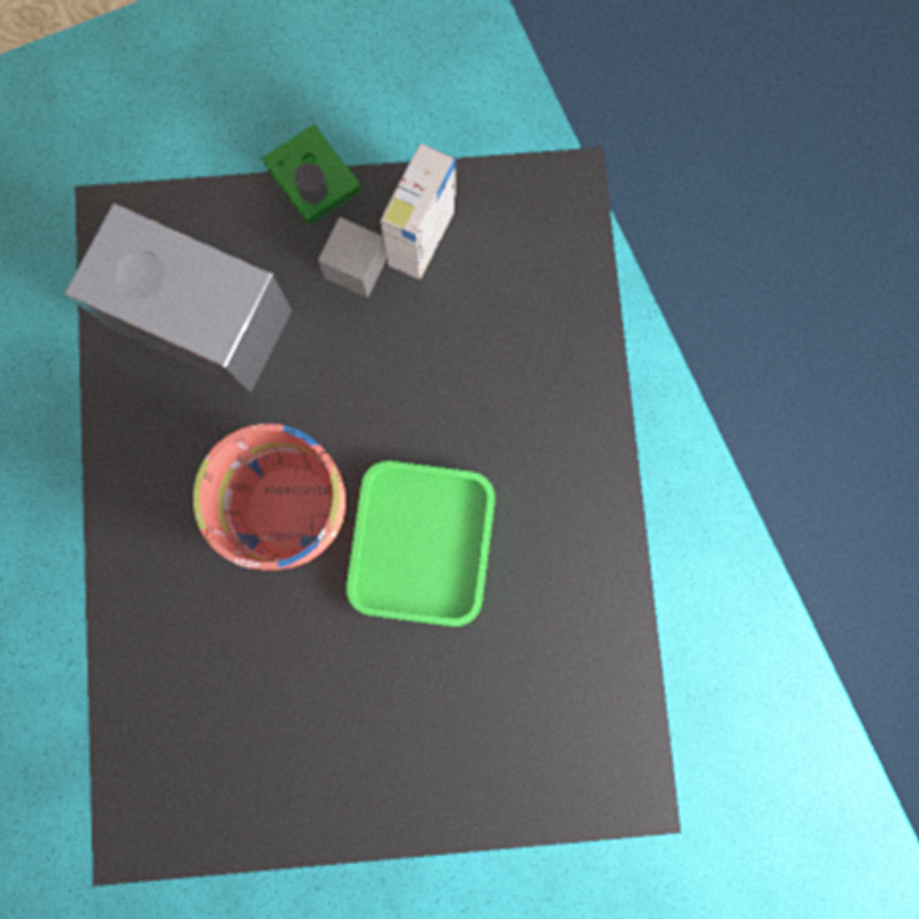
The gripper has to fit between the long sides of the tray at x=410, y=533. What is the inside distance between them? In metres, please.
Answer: roughly 0.090 metres
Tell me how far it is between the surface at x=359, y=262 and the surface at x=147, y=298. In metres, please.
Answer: roughly 0.155 metres
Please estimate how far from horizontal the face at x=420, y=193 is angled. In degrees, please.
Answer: roughly 1°
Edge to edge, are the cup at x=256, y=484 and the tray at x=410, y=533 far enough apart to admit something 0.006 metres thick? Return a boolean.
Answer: true
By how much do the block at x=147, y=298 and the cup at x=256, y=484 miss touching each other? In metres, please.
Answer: roughly 0.050 metres
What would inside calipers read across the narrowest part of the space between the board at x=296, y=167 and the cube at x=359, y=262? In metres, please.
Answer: roughly 0.025 metres
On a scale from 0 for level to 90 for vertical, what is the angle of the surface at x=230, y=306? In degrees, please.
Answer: roughly 0°
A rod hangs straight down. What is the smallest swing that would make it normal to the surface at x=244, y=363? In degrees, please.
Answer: roughly 90°
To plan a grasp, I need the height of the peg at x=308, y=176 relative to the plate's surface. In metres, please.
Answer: roughly 0.022 metres
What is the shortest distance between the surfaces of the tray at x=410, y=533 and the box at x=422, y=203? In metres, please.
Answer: roughly 0.151 metres
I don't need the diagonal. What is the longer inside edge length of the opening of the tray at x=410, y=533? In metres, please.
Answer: roughly 0.105 metres
